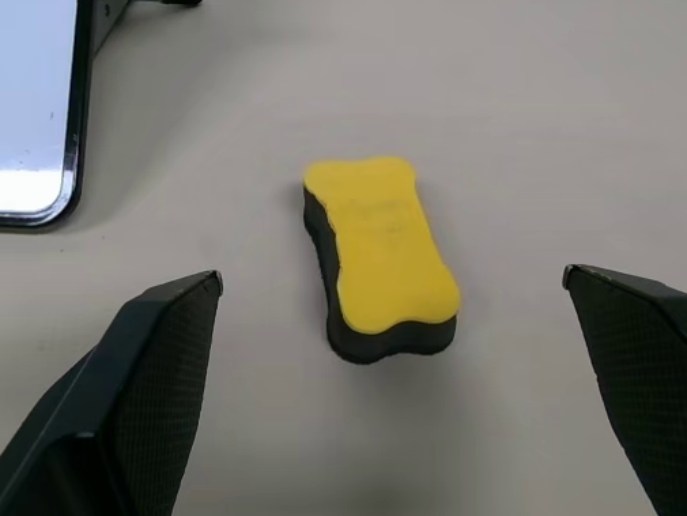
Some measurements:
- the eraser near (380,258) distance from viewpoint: 154 millimeters
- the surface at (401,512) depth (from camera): 130 millimeters
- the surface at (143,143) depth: 201 millimeters
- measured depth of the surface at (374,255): 155 millimeters
